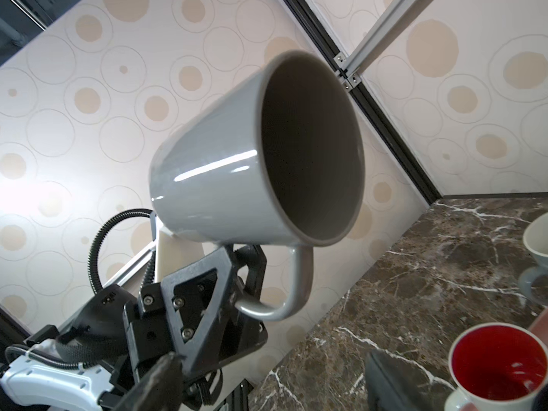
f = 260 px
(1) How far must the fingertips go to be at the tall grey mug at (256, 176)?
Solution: Measured from the fingertips, the tall grey mug at (256, 176) is 0.065 meters away.
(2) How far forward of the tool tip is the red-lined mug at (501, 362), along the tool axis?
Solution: The gripper's remaining advance to be level with the red-lined mug at (501, 362) is 0.121 meters.
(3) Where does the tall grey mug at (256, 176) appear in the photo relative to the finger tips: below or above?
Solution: The tall grey mug at (256, 176) appears above the finger tips in the photo.
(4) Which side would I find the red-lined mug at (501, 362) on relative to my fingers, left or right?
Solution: In the photo, the red-lined mug at (501, 362) is found to the right of the gripper.
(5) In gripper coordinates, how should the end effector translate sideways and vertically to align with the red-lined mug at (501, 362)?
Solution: To center the red-lined mug at (501, 362) on the tool axis, the gripper moves 0.254 meters to the right and 0.173 meters down.
